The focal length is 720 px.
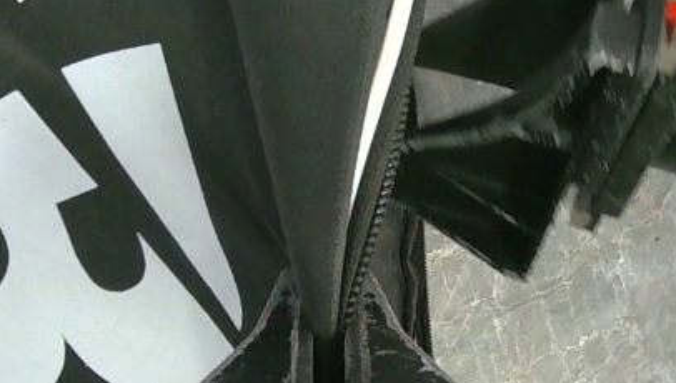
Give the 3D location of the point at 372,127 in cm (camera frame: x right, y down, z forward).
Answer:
(0.5, -1.0, 11.5)

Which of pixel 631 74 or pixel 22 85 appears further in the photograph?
pixel 22 85

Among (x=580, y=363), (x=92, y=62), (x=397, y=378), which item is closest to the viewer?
(x=397, y=378)

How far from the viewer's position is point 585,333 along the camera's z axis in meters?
0.366

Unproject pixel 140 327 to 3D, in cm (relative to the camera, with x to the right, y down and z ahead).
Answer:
(-6.6, 4.5, 24.0)

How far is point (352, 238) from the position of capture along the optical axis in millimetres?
115

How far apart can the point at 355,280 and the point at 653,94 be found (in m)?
0.123

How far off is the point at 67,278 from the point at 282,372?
6.35 inches

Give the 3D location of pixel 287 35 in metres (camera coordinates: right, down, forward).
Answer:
(-0.008, -0.025, 0.118)

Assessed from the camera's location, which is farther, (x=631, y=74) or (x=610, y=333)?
(x=610, y=333)

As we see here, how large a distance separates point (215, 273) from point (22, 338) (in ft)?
0.209

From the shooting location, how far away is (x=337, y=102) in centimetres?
11.5

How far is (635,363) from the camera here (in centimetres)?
38.2

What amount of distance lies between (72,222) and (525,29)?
187 mm

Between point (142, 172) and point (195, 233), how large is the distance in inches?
1.08

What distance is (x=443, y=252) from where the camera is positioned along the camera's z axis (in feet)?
1.064

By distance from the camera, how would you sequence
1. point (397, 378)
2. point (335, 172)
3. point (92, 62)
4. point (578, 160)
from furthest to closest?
point (92, 62)
point (578, 160)
point (335, 172)
point (397, 378)

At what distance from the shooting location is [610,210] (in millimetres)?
245

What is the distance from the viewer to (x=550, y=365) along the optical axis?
0.349 m

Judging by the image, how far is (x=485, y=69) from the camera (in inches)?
12.10

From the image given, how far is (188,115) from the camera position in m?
0.247

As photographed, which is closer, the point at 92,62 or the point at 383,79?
the point at 383,79

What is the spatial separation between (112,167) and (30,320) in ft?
0.180
